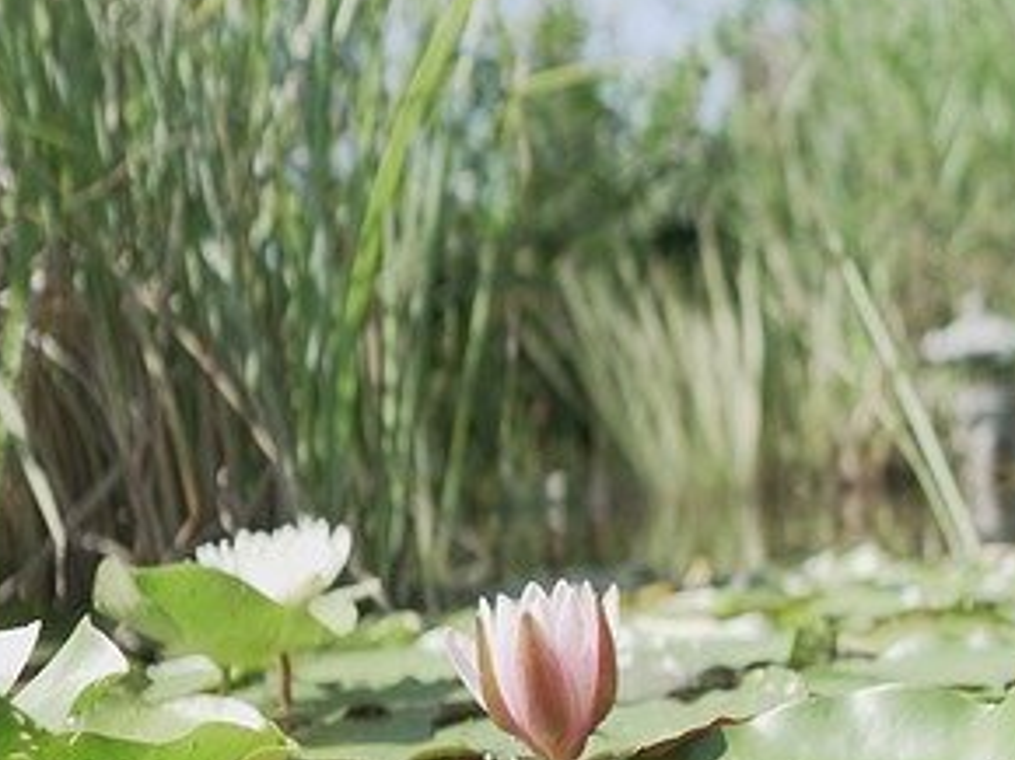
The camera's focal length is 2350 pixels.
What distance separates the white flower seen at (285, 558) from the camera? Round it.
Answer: 117cm
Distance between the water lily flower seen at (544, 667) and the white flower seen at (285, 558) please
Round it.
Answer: 36cm
